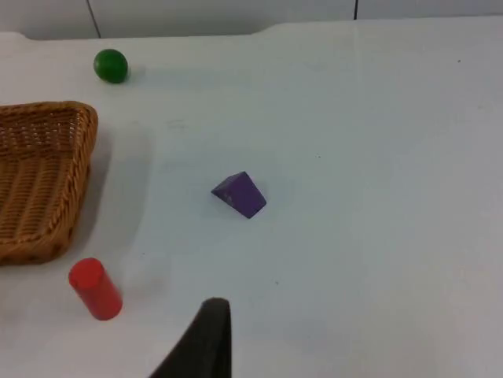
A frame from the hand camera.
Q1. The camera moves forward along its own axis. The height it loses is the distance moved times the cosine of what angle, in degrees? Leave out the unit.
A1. 42

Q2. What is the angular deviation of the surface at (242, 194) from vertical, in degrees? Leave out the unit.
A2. 32

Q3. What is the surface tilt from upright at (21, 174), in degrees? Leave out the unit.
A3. 88

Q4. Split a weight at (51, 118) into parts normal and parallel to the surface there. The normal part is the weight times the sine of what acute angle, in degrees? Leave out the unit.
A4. 19

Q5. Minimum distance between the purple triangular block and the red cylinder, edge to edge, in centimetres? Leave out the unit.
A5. 13.8

